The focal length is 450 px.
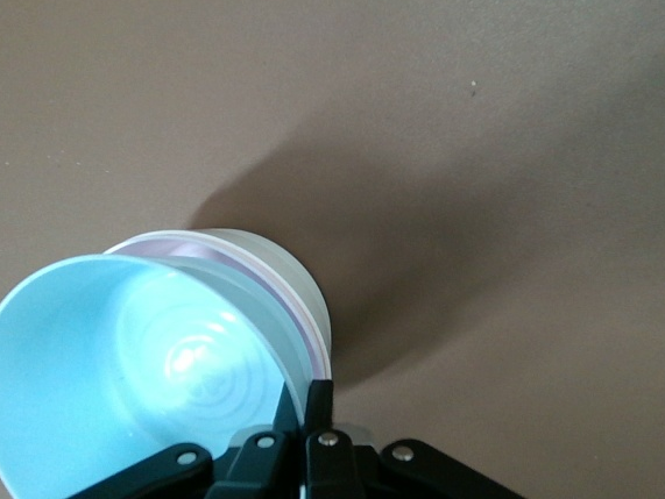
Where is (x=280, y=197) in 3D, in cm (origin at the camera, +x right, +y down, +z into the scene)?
(-2.5, -2.5, 21.3)

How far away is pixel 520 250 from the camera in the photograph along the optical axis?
193 mm

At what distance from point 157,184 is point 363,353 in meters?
0.13

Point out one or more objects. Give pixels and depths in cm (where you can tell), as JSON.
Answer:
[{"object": "blue bowl", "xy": [113, 366], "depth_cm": 19.7}, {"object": "white bowl", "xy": [283, 263]}]

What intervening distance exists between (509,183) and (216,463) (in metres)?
0.15

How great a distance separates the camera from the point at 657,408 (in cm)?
19.5

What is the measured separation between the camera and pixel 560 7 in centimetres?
16.5

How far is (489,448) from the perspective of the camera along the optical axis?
0.22 meters

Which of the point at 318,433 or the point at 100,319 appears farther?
the point at 100,319

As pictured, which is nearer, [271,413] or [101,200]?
[271,413]

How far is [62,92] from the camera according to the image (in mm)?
222

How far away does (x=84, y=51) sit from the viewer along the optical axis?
21.5 centimetres

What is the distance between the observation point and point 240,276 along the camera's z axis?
0.16 metres

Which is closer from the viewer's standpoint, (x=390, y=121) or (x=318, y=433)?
(x=318, y=433)

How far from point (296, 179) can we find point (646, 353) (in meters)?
0.17

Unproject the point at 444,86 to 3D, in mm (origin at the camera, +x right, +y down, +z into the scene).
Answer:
(46, -67, 183)

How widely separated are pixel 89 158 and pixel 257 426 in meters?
0.16

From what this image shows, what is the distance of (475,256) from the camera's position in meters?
0.20
